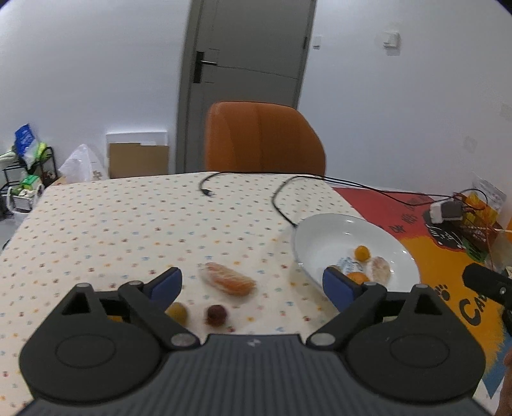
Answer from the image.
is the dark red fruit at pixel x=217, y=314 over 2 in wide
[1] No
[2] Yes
1
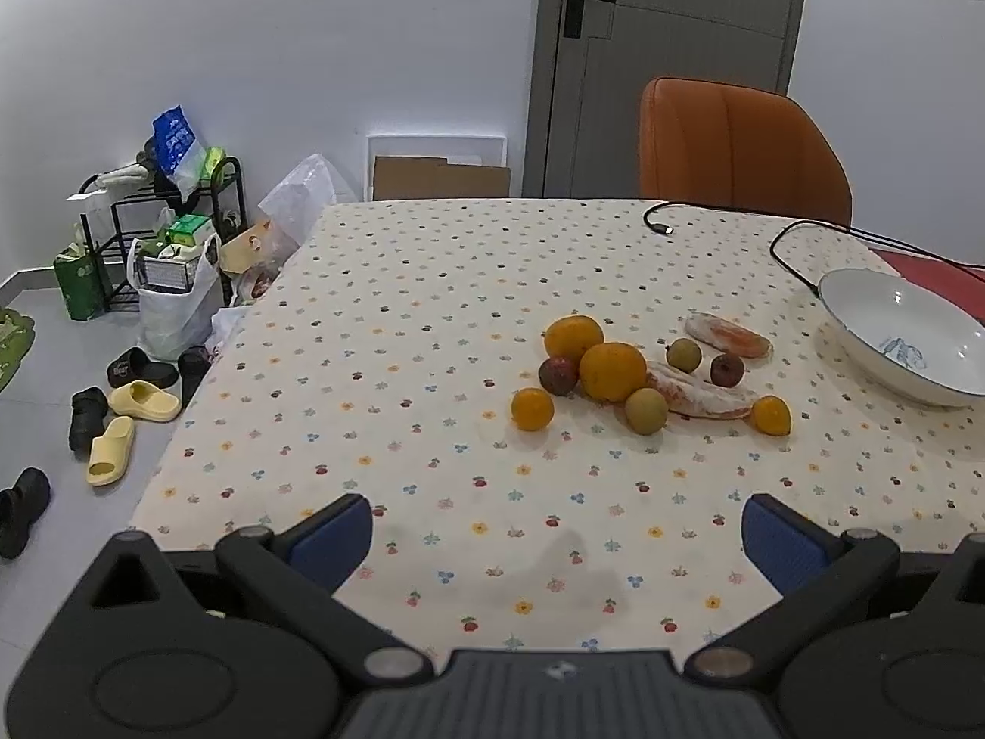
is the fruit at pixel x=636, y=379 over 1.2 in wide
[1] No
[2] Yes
2
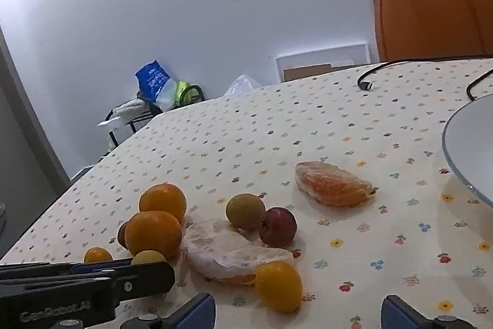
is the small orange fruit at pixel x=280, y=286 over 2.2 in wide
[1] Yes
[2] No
2
